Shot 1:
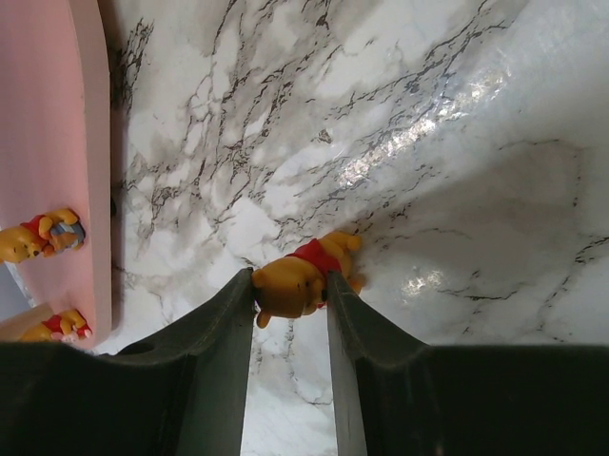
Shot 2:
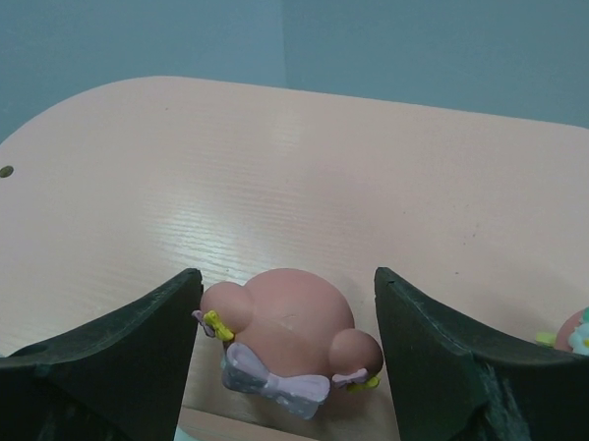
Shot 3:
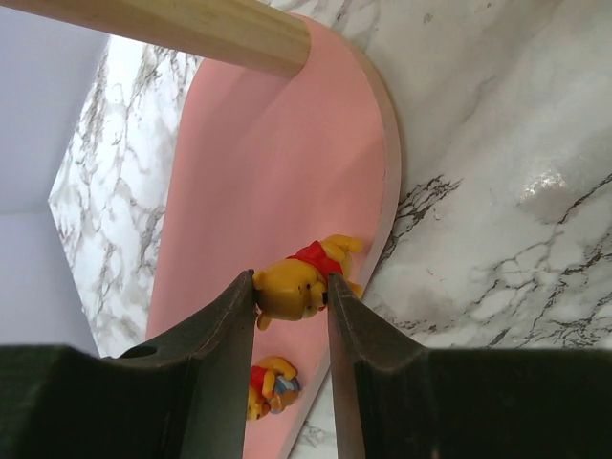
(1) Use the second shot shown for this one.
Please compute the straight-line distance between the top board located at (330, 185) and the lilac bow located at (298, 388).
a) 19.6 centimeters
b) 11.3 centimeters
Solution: b
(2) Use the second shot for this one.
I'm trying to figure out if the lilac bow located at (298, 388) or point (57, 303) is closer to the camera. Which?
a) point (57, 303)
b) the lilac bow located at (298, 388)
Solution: b
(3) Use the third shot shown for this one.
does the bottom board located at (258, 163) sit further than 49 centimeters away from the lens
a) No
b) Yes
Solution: a
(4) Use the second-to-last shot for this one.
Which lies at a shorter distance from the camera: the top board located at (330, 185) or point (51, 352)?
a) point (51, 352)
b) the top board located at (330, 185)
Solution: a
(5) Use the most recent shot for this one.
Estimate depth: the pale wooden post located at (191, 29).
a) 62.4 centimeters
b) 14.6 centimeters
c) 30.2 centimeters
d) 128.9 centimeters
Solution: b
